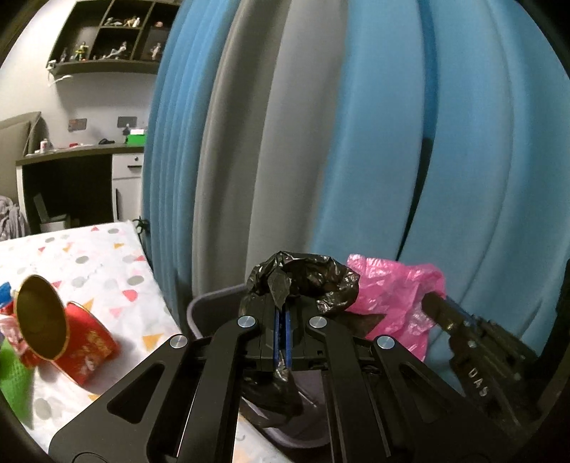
> Need the farther of the surface at x=393, y=385 and the surface at x=403, y=162 from the camera.
surface at x=403, y=162
> How far away from the viewer does the surface at x=194, y=268 sit, in centimeters? Roughly is fine.
49
> How far is it from the surface at x=332, y=156 over to the surface at x=378, y=275, in centimeters? Roughly is fine.
23
> Give an estimate of the distance between the surface at x=403, y=162 and the surface at x=393, y=385. Answer in centimeters. Roughly is fine.
25
> How far away does the surface at x=307, y=216 sit from the point where this was shot, in centimeters? Roughly is fine.
35
